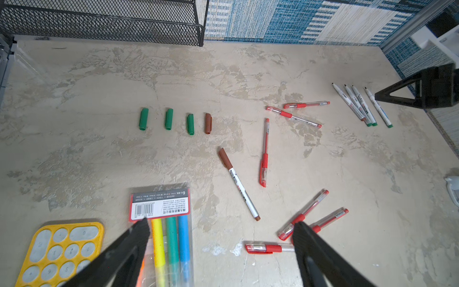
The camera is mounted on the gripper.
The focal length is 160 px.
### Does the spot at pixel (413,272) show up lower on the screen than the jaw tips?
yes

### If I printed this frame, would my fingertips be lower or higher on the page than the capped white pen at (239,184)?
lower

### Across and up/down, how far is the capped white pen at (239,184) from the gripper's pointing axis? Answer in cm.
right 3.4 centimetres, down 12.1 centimetres

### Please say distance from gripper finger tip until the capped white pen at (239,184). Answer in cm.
approximately 21.3 centimetres

